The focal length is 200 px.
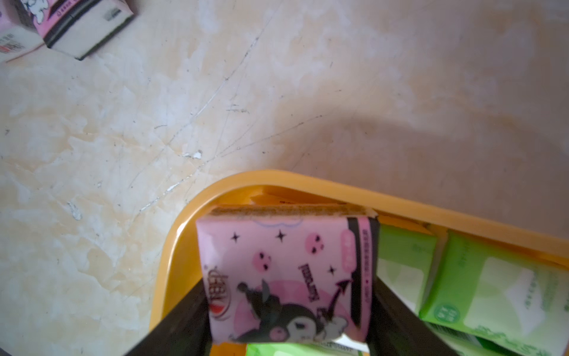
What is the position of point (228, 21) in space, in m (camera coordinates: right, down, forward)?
(-0.041, -0.102, 0.141)

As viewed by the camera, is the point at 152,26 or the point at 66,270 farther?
the point at 66,270

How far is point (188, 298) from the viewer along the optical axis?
0.079 metres

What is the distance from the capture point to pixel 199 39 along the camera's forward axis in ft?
0.473

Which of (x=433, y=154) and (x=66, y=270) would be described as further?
(x=66, y=270)

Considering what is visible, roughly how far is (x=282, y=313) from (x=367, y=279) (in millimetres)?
34

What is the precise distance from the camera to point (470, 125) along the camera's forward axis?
0.434 feet

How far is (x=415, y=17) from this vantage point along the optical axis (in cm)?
13.1

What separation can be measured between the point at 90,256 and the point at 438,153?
11.02 inches

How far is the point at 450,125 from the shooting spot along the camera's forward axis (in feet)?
0.438

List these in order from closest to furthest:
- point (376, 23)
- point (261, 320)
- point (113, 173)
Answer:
point (261, 320), point (376, 23), point (113, 173)

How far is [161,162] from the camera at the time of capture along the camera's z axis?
0.506 feet

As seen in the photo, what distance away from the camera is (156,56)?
0.148 meters

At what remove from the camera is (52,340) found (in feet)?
0.577

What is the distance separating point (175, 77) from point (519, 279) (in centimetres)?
23.5

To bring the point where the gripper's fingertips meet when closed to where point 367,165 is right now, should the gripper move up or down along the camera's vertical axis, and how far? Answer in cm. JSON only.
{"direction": "up", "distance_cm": 5.8}

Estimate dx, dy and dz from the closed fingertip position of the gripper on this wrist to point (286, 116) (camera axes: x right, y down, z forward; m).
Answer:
(0.000, -0.090, 0.047)

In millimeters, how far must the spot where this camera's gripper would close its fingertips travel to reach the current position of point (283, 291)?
23

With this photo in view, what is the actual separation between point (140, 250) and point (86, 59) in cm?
14.5

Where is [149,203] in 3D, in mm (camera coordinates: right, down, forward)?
(-107, 20, 158)

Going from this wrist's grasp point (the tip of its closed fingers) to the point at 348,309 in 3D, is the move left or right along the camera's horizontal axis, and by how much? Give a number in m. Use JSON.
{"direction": "right", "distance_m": 0.023}

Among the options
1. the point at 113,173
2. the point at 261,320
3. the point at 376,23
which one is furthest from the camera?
the point at 113,173

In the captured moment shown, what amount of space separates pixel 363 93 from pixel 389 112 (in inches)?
0.85

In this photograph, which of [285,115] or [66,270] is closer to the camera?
[285,115]

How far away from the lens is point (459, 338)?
111mm

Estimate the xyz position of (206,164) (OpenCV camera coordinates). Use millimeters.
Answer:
(-60, -8, 151)

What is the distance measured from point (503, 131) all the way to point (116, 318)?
0.321 m
